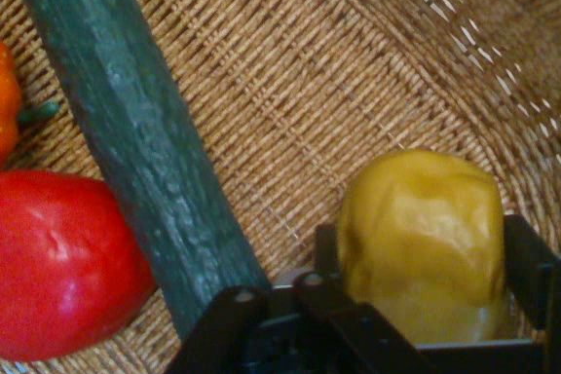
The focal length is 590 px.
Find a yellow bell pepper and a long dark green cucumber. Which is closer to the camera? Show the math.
Yellow bell pepper: pixel (423, 240), depth ≈ 16.9 cm
Long dark green cucumber: pixel (127, 142), depth ≈ 20.4 cm
Depths: 16.9 < 20.4
Answer: yellow bell pepper
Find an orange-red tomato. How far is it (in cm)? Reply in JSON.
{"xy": [9, 118], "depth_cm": 22.3}
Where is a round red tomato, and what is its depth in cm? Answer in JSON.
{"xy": [63, 264], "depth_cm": 20.0}
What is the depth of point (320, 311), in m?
0.123
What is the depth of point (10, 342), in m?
0.201
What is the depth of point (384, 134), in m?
0.230
